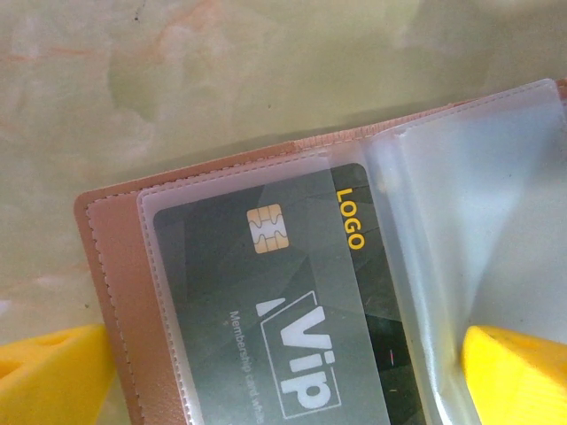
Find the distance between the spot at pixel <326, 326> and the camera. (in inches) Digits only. 3.4
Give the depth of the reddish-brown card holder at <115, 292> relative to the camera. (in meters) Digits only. 0.088
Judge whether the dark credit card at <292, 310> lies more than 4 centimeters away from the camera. Yes
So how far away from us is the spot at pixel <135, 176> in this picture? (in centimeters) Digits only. 9.5
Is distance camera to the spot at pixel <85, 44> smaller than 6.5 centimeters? No
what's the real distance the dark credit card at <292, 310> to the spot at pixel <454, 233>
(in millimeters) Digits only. 46
